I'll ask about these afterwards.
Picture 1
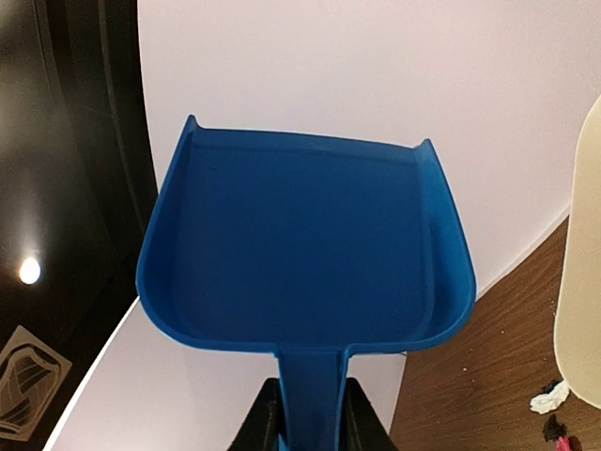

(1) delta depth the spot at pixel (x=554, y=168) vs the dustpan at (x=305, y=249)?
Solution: 0.310 m
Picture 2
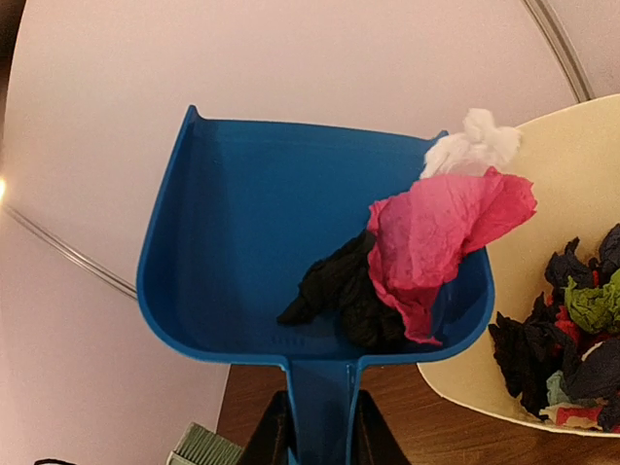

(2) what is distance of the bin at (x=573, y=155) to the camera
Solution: 0.196 m
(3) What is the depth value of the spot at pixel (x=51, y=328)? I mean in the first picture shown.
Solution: 2.109 m
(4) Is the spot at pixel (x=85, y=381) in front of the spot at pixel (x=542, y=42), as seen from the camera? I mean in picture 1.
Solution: no
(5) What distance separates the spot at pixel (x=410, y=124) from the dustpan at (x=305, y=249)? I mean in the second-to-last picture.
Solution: 0.462 m
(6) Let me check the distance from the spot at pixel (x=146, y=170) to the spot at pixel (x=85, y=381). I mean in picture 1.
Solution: 1.778 m
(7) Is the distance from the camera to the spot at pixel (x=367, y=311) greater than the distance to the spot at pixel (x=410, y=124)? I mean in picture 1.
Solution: no
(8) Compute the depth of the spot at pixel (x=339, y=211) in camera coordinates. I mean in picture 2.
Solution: 0.134 m
